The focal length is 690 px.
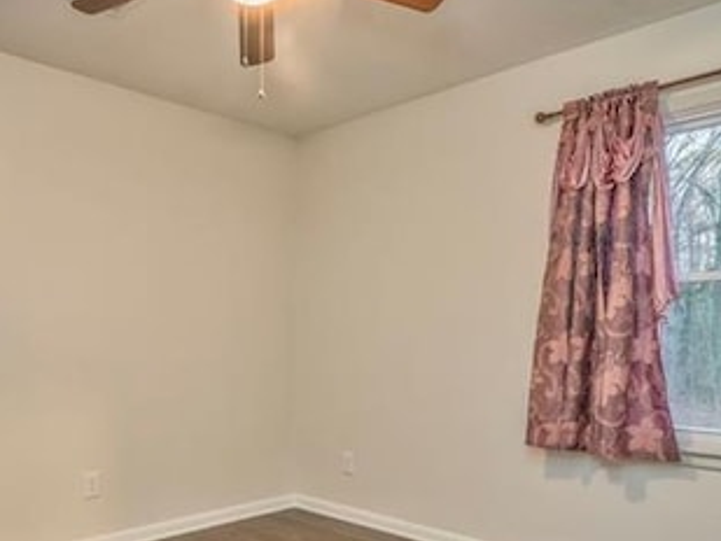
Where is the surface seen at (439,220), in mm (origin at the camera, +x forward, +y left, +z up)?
(3969, -394, 254)

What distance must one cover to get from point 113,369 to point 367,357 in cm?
151

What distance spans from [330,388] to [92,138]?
206 cm

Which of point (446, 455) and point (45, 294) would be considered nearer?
point (45, 294)

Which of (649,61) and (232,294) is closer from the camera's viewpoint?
(649,61)

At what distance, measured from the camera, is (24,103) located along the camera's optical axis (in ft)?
10.5

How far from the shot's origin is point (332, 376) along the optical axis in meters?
4.37

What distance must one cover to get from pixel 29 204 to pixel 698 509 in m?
3.24

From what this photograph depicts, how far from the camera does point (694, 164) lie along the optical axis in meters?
3.31

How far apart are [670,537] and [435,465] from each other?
3.76 feet

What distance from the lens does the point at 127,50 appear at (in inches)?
127

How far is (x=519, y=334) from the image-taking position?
3634 mm

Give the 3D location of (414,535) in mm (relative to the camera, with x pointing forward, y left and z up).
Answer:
(3850, -284, -1474)

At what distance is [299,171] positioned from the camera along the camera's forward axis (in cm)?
468

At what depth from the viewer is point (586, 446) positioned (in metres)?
3.29

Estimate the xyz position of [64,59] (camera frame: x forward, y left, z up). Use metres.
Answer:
(3.26, 1.43, 1.02)

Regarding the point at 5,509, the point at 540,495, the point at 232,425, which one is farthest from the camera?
the point at 232,425

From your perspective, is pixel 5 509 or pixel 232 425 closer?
pixel 5 509

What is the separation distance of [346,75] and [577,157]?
117cm

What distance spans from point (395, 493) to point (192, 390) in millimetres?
1311

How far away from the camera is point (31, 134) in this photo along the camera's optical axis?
3.23m

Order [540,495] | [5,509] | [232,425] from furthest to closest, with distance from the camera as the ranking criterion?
[232,425] > [540,495] > [5,509]

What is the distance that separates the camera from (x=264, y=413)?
14.4 feet
